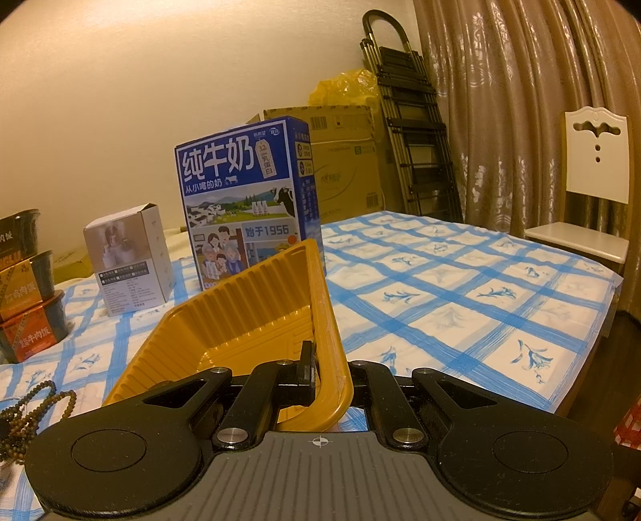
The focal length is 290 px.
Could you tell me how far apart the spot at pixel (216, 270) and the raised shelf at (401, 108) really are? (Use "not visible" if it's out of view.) not visible
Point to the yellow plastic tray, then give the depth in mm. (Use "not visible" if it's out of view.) (240, 305), 327 millimeters
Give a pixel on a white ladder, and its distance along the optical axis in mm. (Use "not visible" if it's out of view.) not visible
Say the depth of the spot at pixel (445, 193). 1702 millimeters
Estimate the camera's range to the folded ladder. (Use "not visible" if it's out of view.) 1472 millimeters
